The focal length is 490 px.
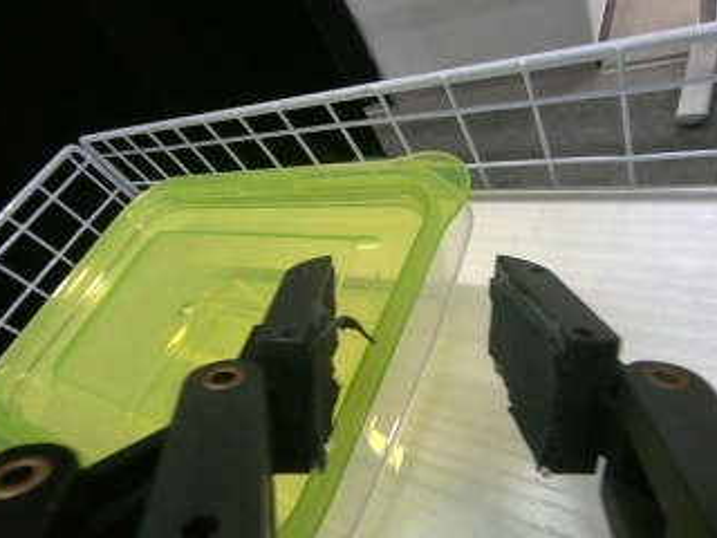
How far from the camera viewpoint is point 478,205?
182 mm

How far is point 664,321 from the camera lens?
0.125 meters

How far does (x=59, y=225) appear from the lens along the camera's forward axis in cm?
111.9

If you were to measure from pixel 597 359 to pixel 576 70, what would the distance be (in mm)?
1695

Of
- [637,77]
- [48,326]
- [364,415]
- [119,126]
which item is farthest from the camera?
[637,77]

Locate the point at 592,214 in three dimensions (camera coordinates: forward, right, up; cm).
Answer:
(15.5, 7.6, 1.8)

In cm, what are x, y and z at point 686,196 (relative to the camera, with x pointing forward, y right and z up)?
(14.3, 9.9, 2.2)

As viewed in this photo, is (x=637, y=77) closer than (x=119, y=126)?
No

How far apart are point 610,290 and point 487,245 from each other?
0.044 meters

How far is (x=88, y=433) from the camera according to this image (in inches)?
5.60

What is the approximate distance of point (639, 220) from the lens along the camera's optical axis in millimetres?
146

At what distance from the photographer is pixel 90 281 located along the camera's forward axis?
190mm

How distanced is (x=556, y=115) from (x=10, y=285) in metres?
1.485

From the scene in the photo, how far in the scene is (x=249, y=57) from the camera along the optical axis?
56.45 inches

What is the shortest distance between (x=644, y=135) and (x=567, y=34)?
440 mm

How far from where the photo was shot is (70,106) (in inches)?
44.23

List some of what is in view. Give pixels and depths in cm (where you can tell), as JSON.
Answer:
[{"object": "white shelf board", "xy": [686, 270], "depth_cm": 13.0}, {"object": "rectangular lime-green container", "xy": [202, 294]}]

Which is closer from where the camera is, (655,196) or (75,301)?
(655,196)
